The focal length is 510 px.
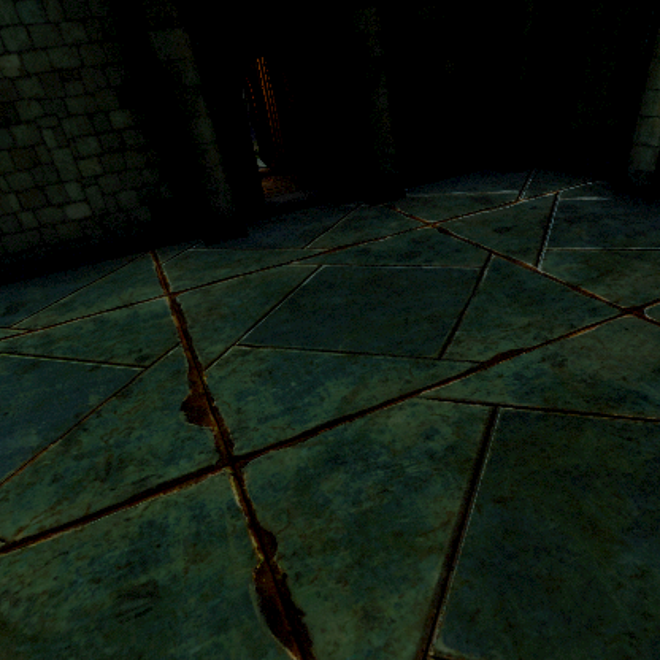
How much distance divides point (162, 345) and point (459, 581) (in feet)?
14.6

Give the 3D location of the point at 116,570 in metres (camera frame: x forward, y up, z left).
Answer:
(3.27, -1.57, 1.38)

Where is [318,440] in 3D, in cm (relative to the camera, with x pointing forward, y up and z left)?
(411, -92, 9)

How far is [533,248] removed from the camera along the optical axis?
23.0 ft

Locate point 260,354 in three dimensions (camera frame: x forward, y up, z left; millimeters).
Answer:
(5526, -291, 719)

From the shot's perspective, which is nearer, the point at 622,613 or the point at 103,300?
the point at 622,613

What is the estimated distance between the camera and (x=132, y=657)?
8.91ft

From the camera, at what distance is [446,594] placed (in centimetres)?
271

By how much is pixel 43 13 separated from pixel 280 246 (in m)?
4.63

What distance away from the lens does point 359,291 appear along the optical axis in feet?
21.7

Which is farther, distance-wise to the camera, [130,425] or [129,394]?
[129,394]

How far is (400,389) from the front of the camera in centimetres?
455

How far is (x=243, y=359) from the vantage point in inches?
216

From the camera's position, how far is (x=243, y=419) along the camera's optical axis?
4538mm

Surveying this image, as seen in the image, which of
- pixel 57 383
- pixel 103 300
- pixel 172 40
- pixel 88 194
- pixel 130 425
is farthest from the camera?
pixel 88 194

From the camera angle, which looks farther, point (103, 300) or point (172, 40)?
point (172, 40)

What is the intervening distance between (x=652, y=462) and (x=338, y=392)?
102 inches

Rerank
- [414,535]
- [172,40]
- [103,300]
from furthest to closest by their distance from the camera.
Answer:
[172,40] → [103,300] → [414,535]

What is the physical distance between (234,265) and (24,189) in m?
3.66

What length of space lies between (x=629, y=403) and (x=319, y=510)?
2.61 meters

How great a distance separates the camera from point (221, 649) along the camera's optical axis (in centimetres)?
266

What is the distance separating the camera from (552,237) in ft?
23.9

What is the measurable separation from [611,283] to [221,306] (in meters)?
4.81
